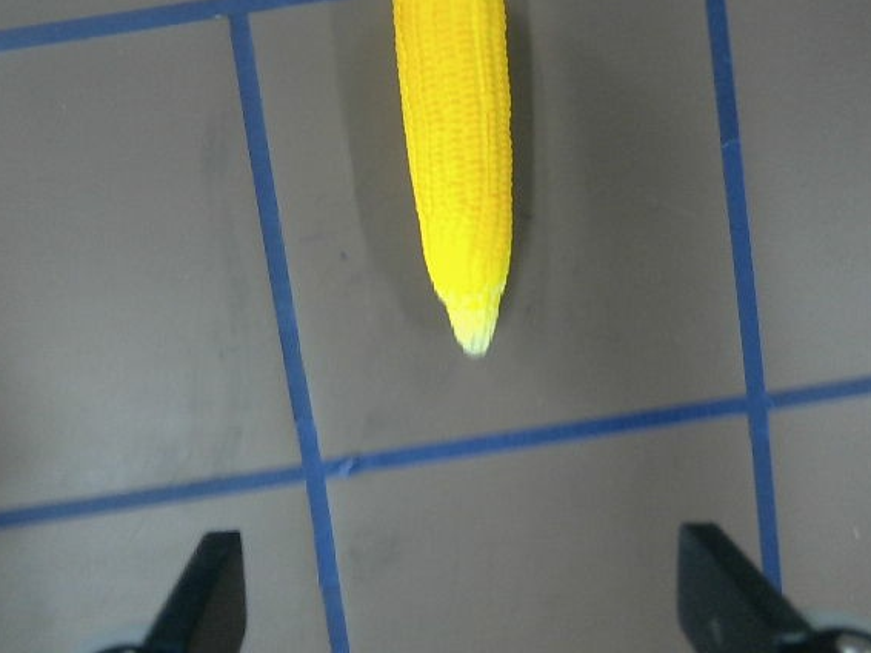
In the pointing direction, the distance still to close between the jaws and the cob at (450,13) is 17 centimeters.
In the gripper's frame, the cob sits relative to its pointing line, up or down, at 16 centimeters up.
